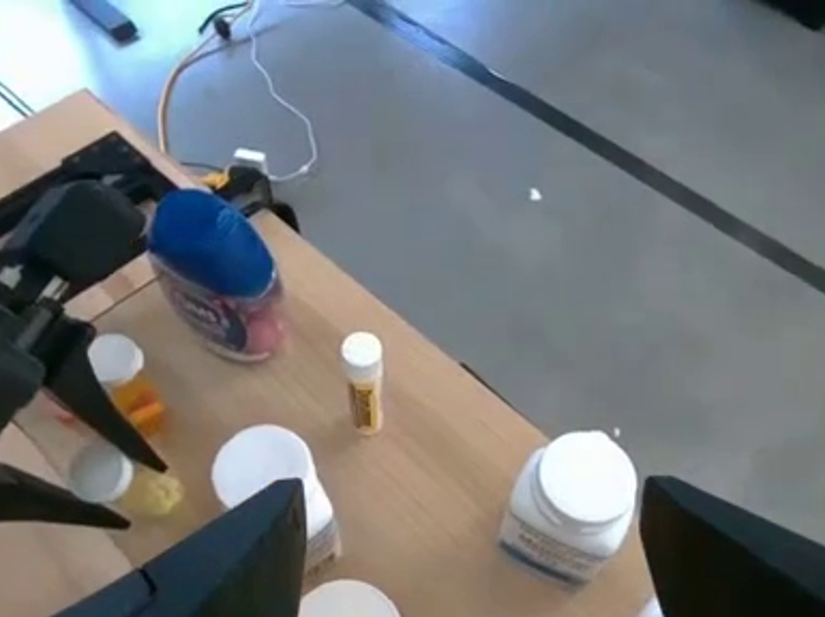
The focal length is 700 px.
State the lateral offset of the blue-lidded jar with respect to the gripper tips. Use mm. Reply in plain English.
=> Roughly 107 mm left for the blue-lidded jar.
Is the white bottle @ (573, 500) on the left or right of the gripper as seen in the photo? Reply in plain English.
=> Right, that's it.
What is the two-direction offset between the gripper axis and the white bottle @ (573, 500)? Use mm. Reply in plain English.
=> The gripper should go 48 mm right and 79 mm down.
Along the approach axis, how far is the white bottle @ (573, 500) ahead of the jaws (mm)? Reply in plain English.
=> It's 138 mm.
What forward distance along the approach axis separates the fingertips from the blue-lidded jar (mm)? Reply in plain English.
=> The blue-lidded jar: 226 mm.
